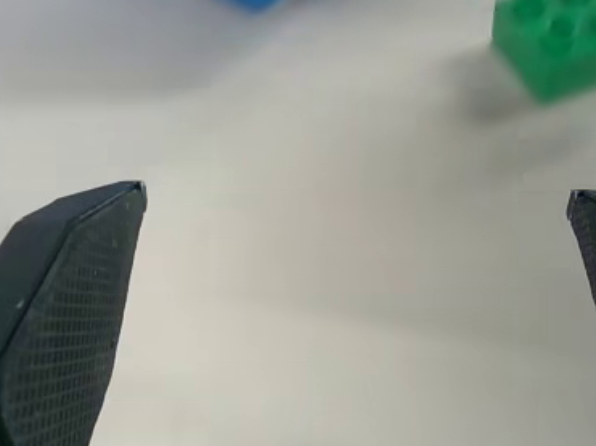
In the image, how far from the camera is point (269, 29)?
221 millimetres

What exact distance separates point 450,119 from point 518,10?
0.130 feet

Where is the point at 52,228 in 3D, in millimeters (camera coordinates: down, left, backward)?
(1, 29, -75)

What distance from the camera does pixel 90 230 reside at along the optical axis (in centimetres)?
8.0

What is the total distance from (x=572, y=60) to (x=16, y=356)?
0.161 metres

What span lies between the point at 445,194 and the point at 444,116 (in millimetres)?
29

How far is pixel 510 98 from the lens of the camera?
0.185 metres

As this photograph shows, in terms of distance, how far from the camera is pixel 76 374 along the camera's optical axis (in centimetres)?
7.5

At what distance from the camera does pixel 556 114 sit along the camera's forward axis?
0.585 feet

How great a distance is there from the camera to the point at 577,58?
0.561ft

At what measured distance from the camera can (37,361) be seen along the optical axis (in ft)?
0.217

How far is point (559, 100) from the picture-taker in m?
0.182

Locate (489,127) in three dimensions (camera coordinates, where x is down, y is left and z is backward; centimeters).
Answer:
(-2.8, -5.6, -18.1)

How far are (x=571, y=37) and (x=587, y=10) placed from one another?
0.036 feet

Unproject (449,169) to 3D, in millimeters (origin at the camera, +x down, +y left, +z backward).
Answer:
(-15, -42, -177)

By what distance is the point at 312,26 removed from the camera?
21.7 centimetres

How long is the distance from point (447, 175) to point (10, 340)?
13.5 centimetres
